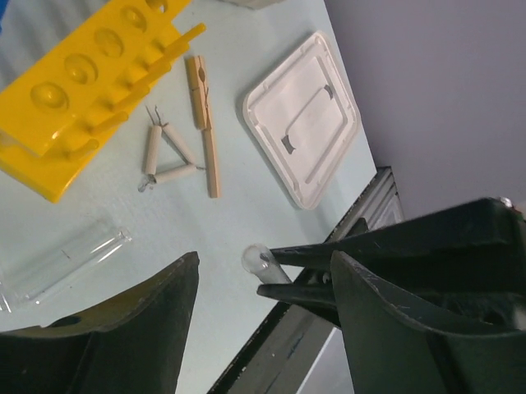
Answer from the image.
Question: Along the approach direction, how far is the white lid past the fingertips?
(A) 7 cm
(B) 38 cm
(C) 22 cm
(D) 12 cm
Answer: B

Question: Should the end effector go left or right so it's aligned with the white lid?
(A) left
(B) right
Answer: B

